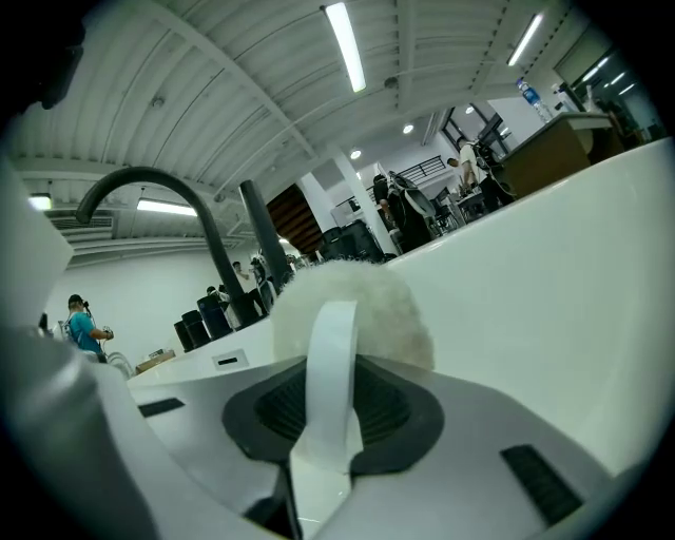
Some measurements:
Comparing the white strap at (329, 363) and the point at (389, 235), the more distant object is the point at (389, 235).
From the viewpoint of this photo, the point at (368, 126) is 2.2 metres away.
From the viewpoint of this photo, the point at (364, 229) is 2.8 metres away.
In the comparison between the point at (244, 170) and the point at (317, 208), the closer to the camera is the point at (244, 170).
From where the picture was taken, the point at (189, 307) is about 2.4 metres away.
